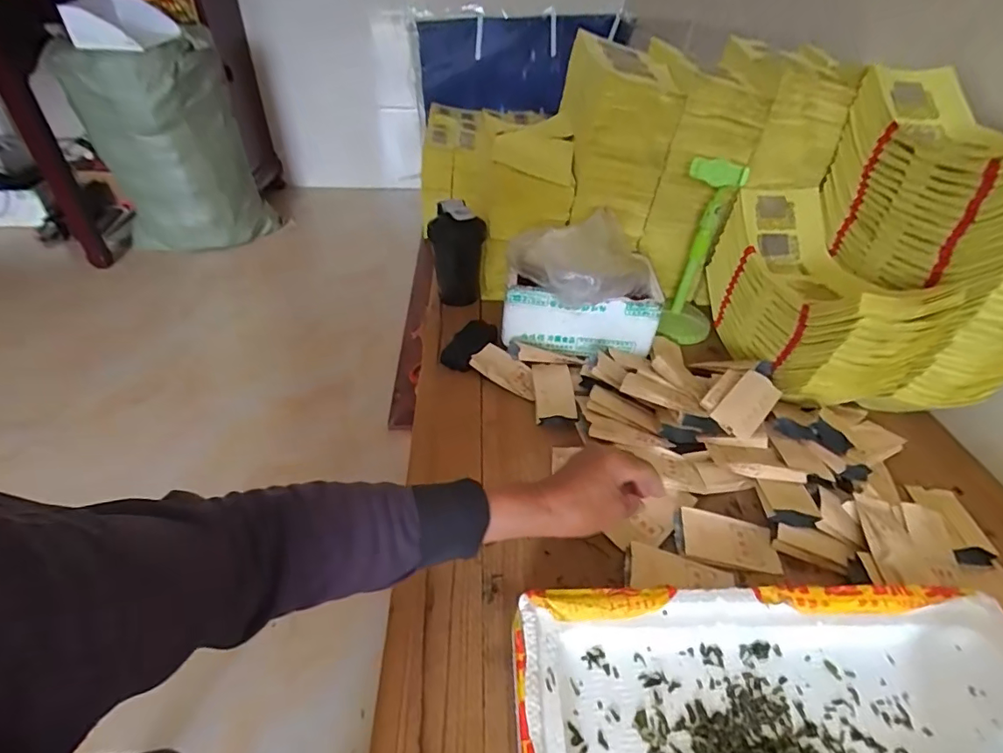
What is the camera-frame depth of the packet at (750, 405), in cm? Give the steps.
Edges: (769, 379), (724, 431)
Physical size across the line of sight ≈ 8.7 cm
Size in the image = sqrt((769 - 724)^2 + (431 - 379)^2) = 69 px
Focal length ≈ 510 px
Depth = focal length * physical size / size in the image = 510 * 8.7 / 69 = 64.3 cm
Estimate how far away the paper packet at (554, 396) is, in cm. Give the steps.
Edges: (541, 363), (541, 422)
Physical size across the line of sight ≈ 7.8 cm
Size in the image = 422 - 363 = 59 px
Depth = focal length * physical size / size in the image = 510 * 7.8 / 59 = 67.4 cm
